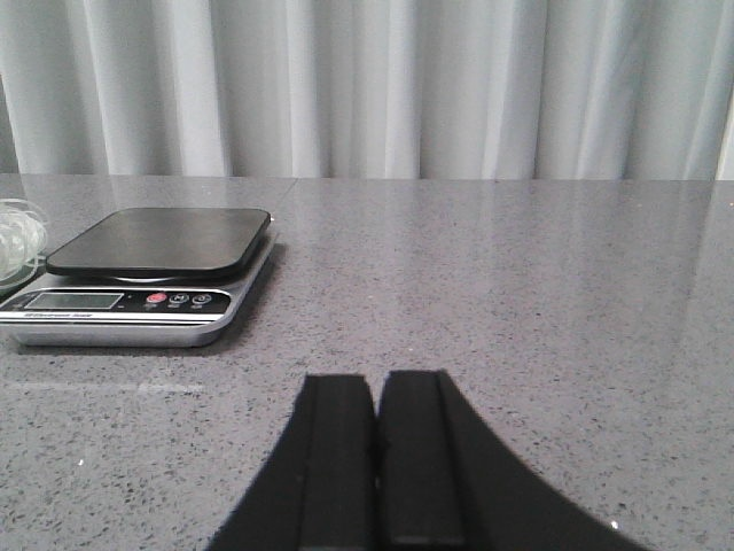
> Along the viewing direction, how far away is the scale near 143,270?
The depth of the scale near 143,270 is 37.9 centimeters.
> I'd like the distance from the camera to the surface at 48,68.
From the viewpoint of this photo, the surface at 48,68 is 77.9 centimeters away.
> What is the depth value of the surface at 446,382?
Along the camera's viewing axis, the surface at 446,382 is 10.5 centimeters out.
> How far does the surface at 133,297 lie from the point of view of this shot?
Seen from the camera, the surface at 133,297 lies at a depth of 36.7 centimeters.
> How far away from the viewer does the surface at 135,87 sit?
The surface at 135,87 is at a depth of 78.2 centimeters.
